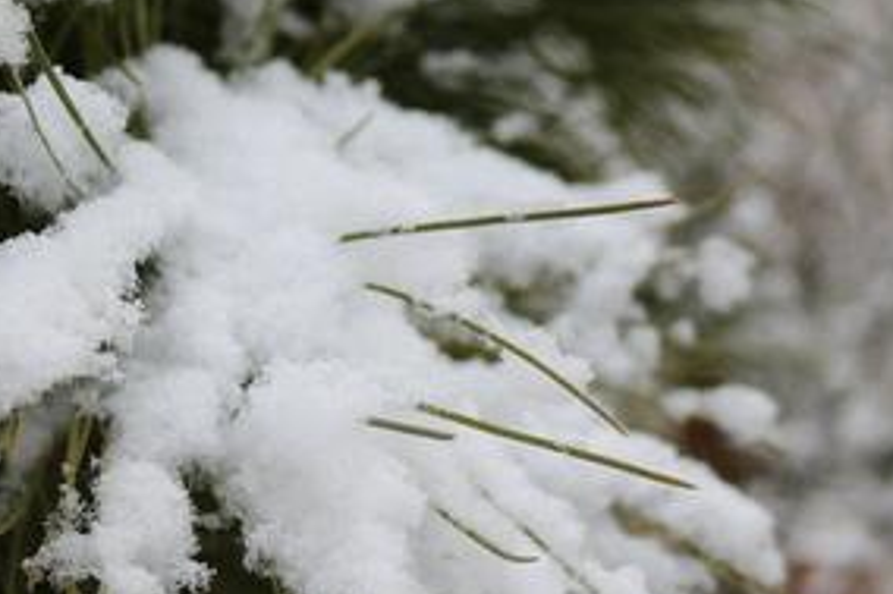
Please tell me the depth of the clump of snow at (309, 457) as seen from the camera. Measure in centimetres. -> About 47.0 centimetres.
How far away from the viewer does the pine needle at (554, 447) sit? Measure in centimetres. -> The camera is 47.9 centimetres from the pine needle at (554, 447).
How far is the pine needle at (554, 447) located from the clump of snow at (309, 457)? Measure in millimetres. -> About 38 millimetres apart.
